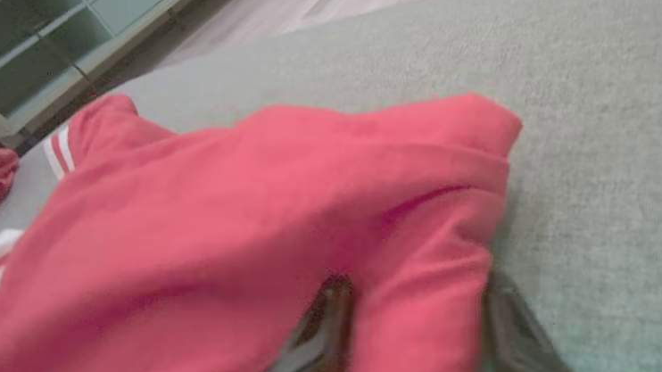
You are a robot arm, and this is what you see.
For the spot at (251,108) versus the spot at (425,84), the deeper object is the spot at (251,108).
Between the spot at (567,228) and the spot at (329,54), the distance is 20.7 centimeters.
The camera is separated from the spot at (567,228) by 10.4 centimeters.
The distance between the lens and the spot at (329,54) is 28.2 centimeters.
